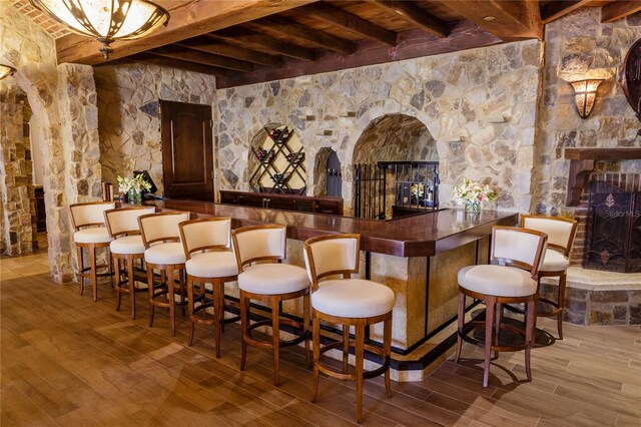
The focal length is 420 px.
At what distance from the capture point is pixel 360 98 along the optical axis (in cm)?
495

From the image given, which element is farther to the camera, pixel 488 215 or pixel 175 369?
pixel 488 215

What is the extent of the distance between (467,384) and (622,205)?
2.45 m

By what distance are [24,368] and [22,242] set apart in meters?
4.51

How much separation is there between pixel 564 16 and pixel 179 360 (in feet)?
14.1

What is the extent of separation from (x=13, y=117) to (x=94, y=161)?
8.32 feet

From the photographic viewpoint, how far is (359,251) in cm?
252

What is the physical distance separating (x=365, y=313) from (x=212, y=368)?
4.11 feet

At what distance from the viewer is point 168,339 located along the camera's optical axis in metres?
3.29

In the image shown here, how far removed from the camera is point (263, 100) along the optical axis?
19.5 feet

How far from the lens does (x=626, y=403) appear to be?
246cm

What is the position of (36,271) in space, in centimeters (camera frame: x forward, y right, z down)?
(542, -367, 74)

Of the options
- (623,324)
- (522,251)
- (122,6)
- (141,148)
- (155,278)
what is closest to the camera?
(122,6)

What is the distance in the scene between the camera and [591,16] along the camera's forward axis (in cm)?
375

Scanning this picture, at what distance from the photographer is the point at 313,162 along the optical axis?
552 cm

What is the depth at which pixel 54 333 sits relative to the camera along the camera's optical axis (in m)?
3.41

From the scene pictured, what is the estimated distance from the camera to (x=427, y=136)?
20.4 feet

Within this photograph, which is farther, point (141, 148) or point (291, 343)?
point (141, 148)

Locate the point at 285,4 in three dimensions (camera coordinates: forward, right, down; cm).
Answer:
(272, -22, -135)

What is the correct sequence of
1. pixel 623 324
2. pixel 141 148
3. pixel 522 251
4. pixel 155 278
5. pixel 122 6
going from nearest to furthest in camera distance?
pixel 122 6 → pixel 522 251 → pixel 623 324 → pixel 155 278 → pixel 141 148

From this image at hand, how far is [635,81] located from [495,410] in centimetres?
316

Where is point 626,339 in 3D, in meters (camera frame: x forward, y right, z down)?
(3.36, 2.45, 1.01)

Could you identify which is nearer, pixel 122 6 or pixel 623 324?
pixel 122 6
